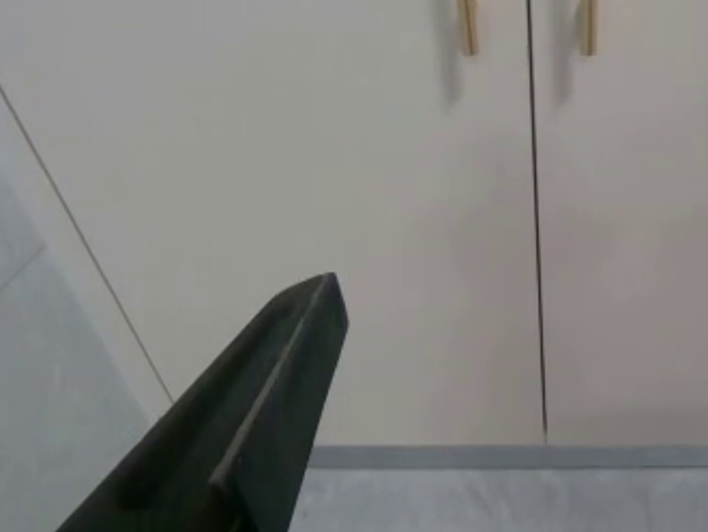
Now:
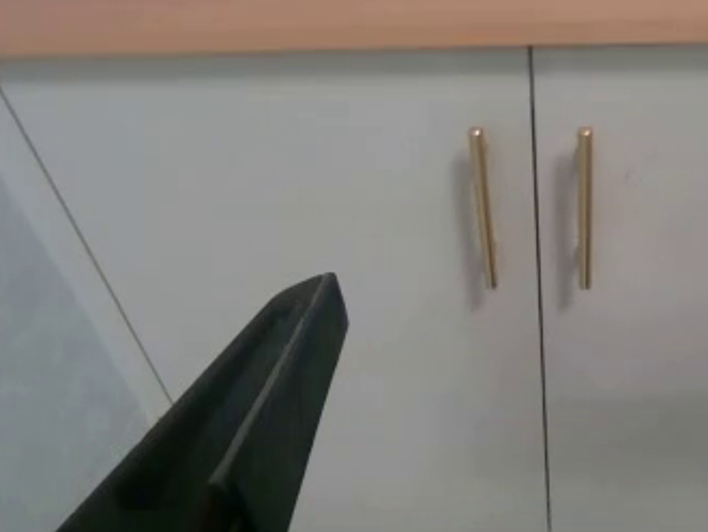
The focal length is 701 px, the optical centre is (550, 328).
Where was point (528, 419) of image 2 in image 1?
[519, 269]
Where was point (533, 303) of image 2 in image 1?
[523, 94]
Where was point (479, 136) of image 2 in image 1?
out of view
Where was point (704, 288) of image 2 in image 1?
out of view
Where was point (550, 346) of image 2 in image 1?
[544, 160]
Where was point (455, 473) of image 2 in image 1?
[434, 346]
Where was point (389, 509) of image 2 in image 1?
[357, 398]
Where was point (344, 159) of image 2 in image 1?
out of view
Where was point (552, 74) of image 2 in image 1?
out of view
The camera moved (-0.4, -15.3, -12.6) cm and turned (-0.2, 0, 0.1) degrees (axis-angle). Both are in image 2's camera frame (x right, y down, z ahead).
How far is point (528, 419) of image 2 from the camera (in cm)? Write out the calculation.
In image 1: (519, 269)
Lens distortion: small
Without the rotation = (519, 269) rotated by (0.2, 0, -0.1) degrees = (519, 267)
Disparity in y = 267 - 419 = -152 px
Pixels from centre = 267 - 328 = -61 px
Depth = (focal length × move down - pixels from centre × move ahead) / disparity = (701 × (-15.3) - (-61) × (-12.6)) / (-152) = (-10725.3 - 768.6) / (-152) = -11493.9 / (-152) = 75.6 cm
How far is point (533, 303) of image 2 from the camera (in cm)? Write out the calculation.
In image 1: (523, 94)
Lens distortion: small
Without the rotation = (523, 94) rotated by (0.2, 0, -0.1) degrees = (523, 91)
Disparity in y = 91 - 303 = -212 px
Pixels from centre = 91 - 328 = -237 px
Depth = (focal length × move down - pixels from centre × move ahead) / disparity = (701 × (-15.3) - (-237) × (-12.6)) / (-212) = (-10725.3 - 2986.2) / (-212) = -13711.5 / (-212) = 64.7 cm
